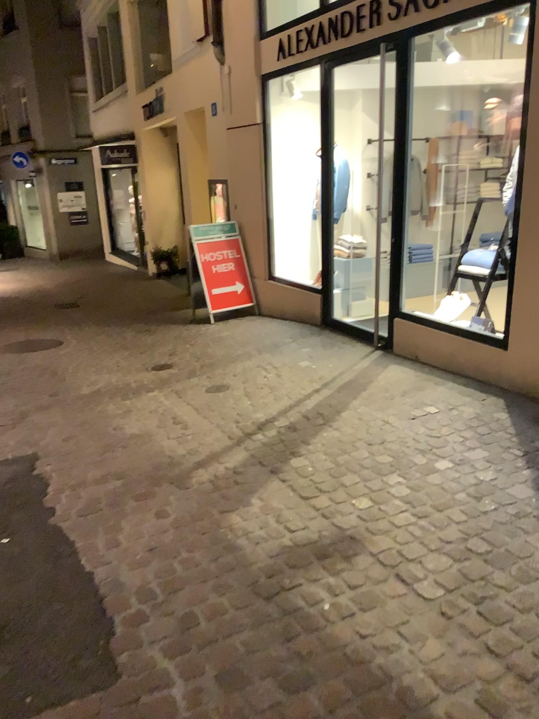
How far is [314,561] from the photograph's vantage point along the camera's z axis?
2.34 metres

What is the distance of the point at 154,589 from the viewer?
2.21 metres

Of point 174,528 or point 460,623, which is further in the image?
point 174,528

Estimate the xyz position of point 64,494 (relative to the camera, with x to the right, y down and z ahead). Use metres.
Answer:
(-1.03, 0.72, 3.01)

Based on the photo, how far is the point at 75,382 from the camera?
16.3ft

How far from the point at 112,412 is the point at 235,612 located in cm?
238

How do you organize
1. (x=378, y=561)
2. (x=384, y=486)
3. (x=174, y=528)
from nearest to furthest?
(x=378, y=561), (x=174, y=528), (x=384, y=486)

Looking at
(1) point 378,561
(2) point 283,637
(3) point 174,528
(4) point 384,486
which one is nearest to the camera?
(2) point 283,637

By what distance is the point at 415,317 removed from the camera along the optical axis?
4938mm

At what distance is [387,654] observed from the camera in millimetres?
1844

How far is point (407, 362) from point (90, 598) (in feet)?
10.9

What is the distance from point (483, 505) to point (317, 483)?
30.8 inches

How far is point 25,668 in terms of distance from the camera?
1.87 metres

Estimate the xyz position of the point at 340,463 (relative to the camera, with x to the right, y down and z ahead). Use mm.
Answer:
(381, 597, 3188)

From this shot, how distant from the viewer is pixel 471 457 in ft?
10.3

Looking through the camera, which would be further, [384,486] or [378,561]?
[384,486]

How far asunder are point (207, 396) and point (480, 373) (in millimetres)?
1986

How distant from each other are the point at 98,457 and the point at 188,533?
1065 mm

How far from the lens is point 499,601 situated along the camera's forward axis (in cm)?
204

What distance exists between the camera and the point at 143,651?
1.90 m

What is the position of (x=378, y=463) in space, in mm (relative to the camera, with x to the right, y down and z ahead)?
(585, 590, 3154)

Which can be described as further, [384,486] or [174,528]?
[384,486]

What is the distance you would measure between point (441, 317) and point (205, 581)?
3.22m
